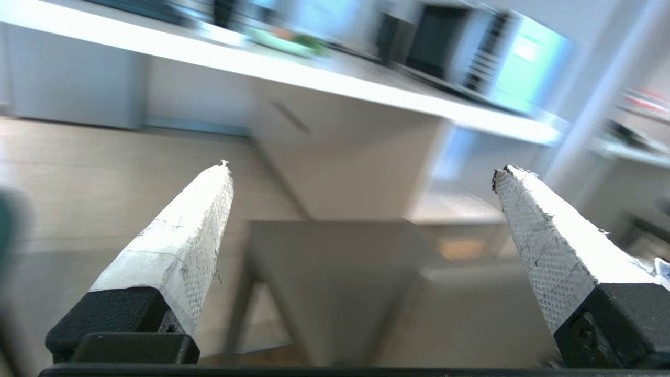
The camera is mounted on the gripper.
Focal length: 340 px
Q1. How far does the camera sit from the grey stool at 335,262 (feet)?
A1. 2.0 feet.

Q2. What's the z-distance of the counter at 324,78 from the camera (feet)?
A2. 2.3 feet.

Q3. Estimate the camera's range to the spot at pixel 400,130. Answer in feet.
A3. 3.6 feet.

